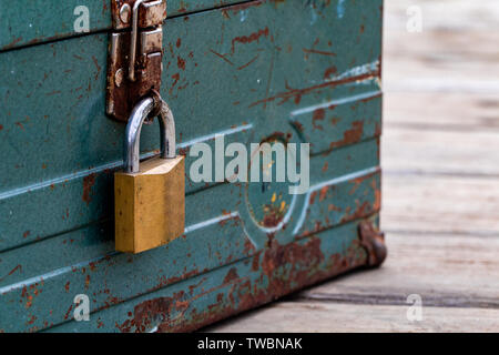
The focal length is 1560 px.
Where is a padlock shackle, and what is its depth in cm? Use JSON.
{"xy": [136, 133], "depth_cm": 73.2}
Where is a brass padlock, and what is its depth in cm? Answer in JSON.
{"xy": [150, 186], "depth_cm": 73.5}
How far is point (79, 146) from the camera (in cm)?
72.4
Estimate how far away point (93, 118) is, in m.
0.728
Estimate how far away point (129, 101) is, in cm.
74.1
